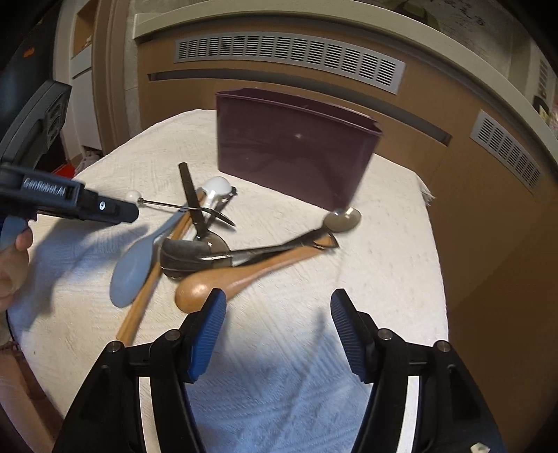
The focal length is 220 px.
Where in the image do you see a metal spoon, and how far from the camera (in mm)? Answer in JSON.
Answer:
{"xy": [344, 220], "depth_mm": 217}

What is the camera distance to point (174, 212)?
0.208m

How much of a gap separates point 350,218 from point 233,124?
0.166 meters

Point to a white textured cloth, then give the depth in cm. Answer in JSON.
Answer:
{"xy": [366, 279], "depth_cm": 18.3}

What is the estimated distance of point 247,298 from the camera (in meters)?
0.156

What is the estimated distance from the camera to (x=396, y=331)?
5.84 inches

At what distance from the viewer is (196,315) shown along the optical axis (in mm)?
90

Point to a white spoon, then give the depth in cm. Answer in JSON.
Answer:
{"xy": [218, 188], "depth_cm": 22.9}

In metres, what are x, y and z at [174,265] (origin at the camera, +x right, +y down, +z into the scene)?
(-0.077, 0.021, 0.147)

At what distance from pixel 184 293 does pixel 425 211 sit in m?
0.350

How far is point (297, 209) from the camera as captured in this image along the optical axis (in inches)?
9.33

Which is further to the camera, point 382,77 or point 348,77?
point 348,77

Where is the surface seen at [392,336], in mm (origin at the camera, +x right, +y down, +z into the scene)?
(46, 40, 71)

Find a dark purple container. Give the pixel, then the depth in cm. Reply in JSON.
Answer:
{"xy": [293, 150], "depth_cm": 20.9}

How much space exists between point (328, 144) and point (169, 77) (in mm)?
612

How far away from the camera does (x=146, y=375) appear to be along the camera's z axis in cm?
5.9

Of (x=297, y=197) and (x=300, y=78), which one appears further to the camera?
(x=300, y=78)

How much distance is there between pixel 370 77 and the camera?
12.46 inches

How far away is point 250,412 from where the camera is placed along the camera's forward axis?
0.099m

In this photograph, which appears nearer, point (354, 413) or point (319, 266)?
point (354, 413)

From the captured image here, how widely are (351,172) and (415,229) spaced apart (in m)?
0.133

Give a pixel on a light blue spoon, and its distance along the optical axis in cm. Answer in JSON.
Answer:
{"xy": [136, 265], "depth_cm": 13.8}

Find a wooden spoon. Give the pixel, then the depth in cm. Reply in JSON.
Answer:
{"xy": [244, 275], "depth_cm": 15.7}
